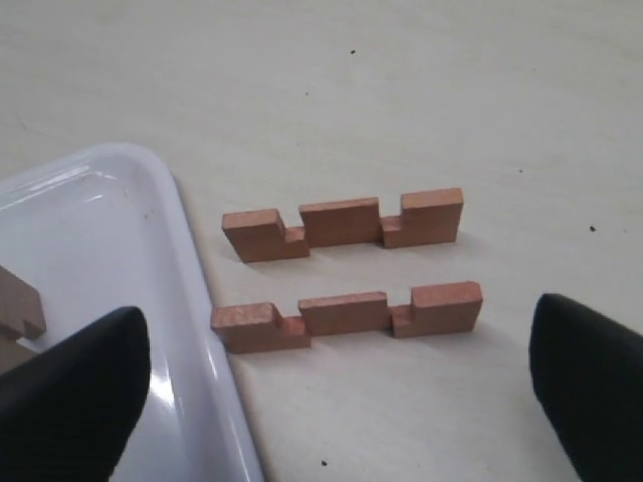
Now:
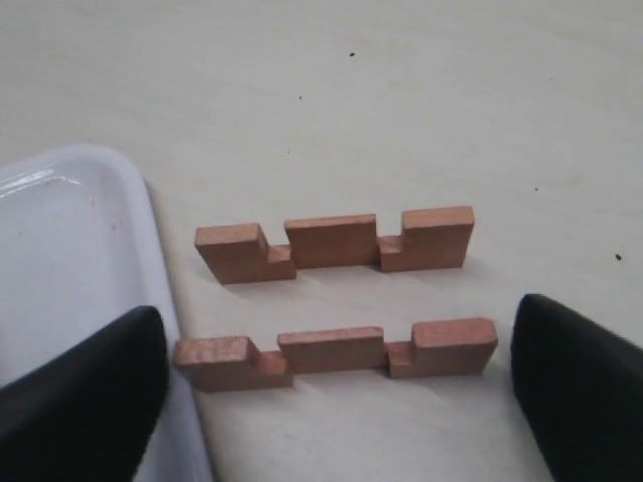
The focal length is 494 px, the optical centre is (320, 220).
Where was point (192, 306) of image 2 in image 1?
[220, 282]
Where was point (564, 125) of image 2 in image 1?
[546, 112]
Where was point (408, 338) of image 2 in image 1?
[408, 302]
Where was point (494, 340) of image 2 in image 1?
[480, 299]
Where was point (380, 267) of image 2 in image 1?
[383, 244]
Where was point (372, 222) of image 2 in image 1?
[375, 204]
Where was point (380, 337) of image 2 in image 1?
[384, 301]
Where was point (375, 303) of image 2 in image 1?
[379, 275]
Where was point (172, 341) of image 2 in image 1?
[206, 310]
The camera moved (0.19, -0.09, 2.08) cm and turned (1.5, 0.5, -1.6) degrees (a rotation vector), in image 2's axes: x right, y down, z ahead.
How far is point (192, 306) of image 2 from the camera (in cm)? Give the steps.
In image 1: (220, 282)
Lens distortion: small
Without the rotation = (220, 282) rotated by (-1.5, -0.5, 1.6) degrees = (213, 292)
Shift in x = 213 − 192 = 21 px
Pixels from centre = 213 − 320 = -107 px
Depth = (focal length × move right − pixels from centre × move ahead) ÷ shift = (494 × 0.19 − (-107) × 2.08) ÷ 21 = (93.86 − (-222.56)) ÷ 21 = 316.42 ÷ 21 = 15.1 cm
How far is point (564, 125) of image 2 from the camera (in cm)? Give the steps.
In image 1: (546, 112)
Lens distortion: small
Without the rotation = (546, 112) rotated by (-1.5, -0.5, 1.6) degrees = (542, 132)
Shift in x = 542 − 564 = -22 px
Pixels from centre = 542 − 320 = 222 px
Depth = (focal length × move right − pixels from centre × move ahead) ÷ shift = (494 × 0.19 − 222 × 2.08) ÷ (-22) = (93.86 − 461.76) ÷ (-22) = -367.9 ÷ (-22) = 16.7 cm
